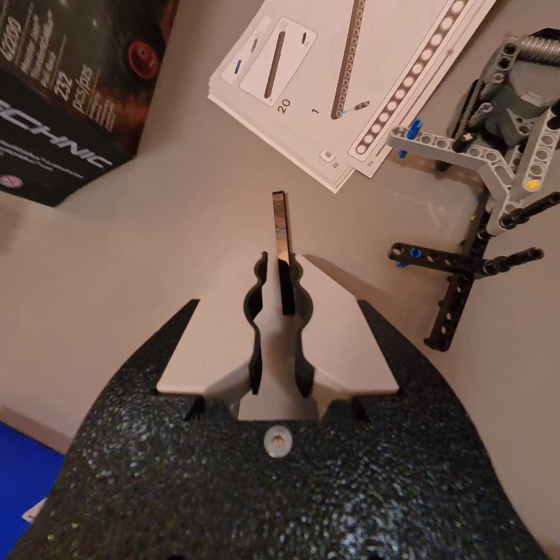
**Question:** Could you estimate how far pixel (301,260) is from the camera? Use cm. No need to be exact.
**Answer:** about 12 cm

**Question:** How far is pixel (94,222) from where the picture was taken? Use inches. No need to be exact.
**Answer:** about 8 in

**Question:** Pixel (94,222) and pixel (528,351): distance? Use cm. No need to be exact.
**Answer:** about 32 cm

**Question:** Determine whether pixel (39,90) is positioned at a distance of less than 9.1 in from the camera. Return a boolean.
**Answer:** true

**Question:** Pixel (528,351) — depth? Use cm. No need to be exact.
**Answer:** about 14 cm

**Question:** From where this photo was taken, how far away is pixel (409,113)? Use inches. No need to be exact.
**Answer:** about 6 in

